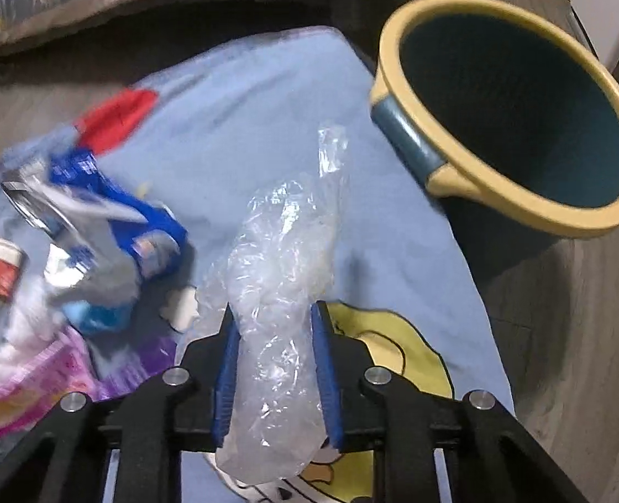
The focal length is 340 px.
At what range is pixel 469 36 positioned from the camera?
27.6 centimetres

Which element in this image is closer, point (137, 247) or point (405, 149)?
point (137, 247)

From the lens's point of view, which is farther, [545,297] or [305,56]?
[545,297]

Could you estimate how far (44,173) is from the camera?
19.8 centimetres

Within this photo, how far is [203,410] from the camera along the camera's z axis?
0.068 meters

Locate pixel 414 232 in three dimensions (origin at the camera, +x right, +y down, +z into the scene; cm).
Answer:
(6.4, -1.1, 19.8)

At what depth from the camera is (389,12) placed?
40.0 cm

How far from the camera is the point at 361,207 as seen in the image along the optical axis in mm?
208

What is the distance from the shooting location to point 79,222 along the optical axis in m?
0.142

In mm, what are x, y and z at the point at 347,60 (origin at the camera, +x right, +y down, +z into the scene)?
(35, -160, 254)

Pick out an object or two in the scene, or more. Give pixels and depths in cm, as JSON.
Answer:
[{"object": "bin", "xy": [513, 118], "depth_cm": 34.7}, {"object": "plastic bag", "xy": [281, 278], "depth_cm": 11.0}]

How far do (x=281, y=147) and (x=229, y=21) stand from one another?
0.648m

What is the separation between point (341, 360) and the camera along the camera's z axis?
0.287 feet

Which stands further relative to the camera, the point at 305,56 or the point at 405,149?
the point at 305,56

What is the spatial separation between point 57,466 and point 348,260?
6.89 inches

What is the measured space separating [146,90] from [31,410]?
279mm

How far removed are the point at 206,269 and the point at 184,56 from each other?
641mm

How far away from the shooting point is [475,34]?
272 millimetres
